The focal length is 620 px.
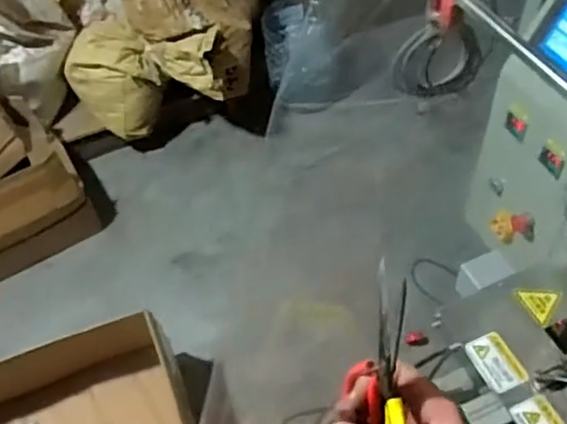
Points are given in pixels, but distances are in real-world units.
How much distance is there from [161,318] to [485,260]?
850 mm

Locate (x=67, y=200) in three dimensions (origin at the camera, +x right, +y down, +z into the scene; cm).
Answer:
(-55.0, -3.0, 156.8)

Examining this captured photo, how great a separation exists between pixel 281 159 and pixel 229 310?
1.538 feet

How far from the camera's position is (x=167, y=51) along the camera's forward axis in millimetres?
1677

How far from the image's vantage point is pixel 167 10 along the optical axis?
170.2cm

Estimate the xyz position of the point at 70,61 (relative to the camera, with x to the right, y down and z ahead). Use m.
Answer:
(-0.602, -0.425, 1.735)

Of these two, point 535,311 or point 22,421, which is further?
point 22,421

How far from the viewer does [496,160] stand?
130.3 centimetres

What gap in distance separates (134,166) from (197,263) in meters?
0.416

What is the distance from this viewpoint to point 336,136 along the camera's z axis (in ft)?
5.809

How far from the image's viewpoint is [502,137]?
4.083ft

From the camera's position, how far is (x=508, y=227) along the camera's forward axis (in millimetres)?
1325

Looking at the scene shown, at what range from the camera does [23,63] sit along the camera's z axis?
1.703 m

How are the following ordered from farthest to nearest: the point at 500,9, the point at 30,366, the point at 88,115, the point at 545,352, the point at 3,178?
1. the point at 88,115
2. the point at 3,178
3. the point at 30,366
4. the point at 500,9
5. the point at 545,352

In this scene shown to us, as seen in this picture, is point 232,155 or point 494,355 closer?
point 494,355

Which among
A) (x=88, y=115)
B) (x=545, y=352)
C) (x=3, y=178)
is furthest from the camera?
(x=88, y=115)

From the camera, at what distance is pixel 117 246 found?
171.2 cm

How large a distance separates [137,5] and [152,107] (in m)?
0.278

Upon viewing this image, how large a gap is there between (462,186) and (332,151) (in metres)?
0.370

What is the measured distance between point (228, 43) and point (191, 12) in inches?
5.36

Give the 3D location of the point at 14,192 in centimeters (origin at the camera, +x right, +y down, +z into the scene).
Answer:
(-65.3, -4.7, 148.9)

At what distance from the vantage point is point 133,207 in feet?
5.834
